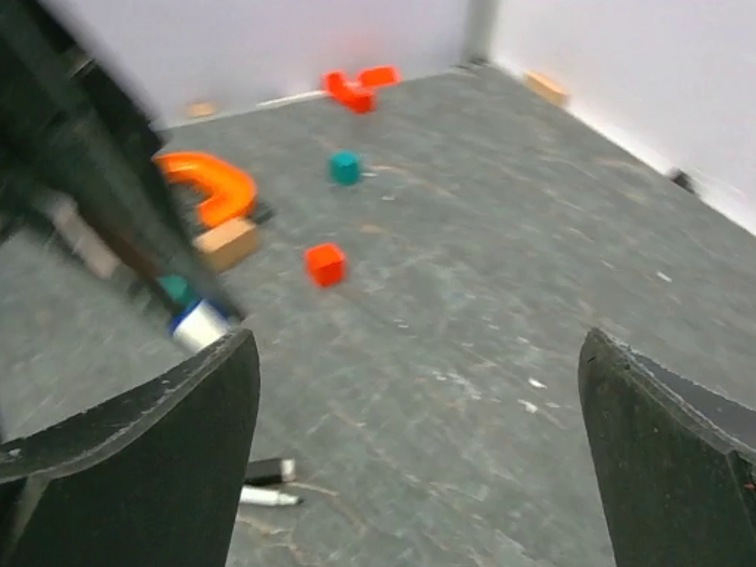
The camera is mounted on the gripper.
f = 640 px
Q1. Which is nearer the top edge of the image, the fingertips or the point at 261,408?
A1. the fingertips

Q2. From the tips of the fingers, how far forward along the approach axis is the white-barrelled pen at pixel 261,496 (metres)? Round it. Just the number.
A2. 0.06

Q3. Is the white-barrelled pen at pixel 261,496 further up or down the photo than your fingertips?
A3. down

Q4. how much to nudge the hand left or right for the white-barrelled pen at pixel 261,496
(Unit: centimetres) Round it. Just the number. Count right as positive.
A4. -10

